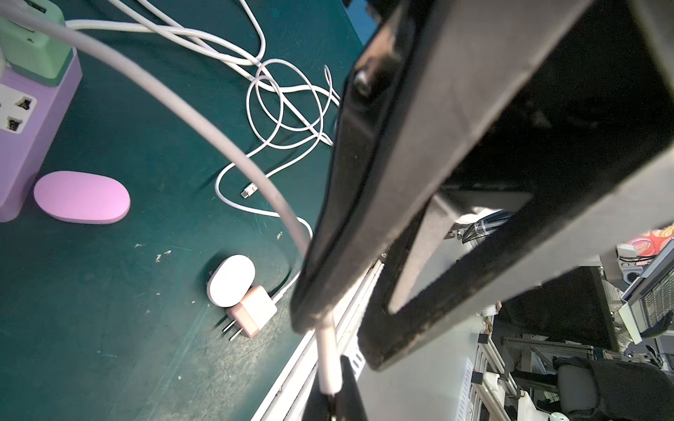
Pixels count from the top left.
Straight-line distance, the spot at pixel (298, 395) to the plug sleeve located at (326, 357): 0.31 meters.
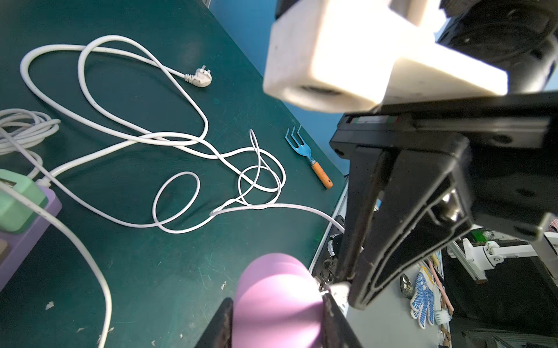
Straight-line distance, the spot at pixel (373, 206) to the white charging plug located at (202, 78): 0.44 meters.
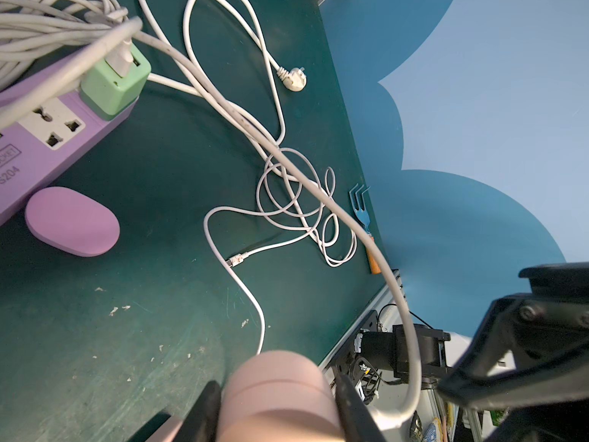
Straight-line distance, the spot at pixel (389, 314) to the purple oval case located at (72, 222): 0.63 meters.
